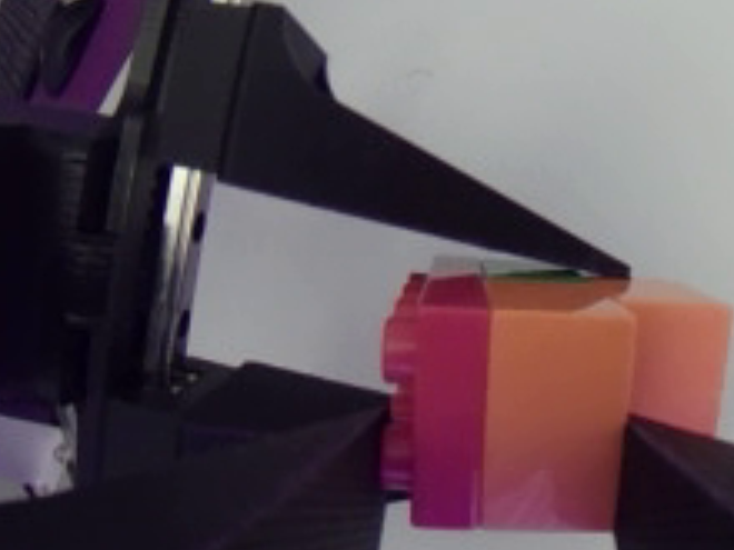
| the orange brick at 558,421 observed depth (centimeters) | 9.7 |
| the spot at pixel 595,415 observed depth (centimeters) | 9.6 |
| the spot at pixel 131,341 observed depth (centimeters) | 14.2 |
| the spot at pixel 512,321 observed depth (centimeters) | 9.6 |
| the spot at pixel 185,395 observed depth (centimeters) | 13.8 |
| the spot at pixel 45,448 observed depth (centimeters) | 48.7 |
